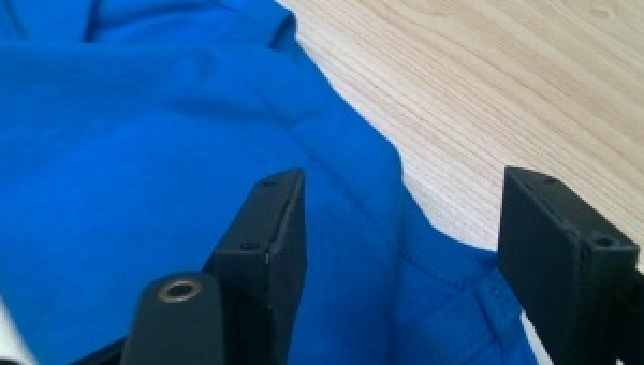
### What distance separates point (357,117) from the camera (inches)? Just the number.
6.7

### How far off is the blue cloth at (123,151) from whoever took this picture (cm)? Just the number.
14.8

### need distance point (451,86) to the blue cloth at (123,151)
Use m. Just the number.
0.130

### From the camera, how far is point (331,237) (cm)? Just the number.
13.8

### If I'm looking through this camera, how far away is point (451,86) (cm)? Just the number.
19.6

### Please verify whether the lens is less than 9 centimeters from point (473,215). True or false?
false

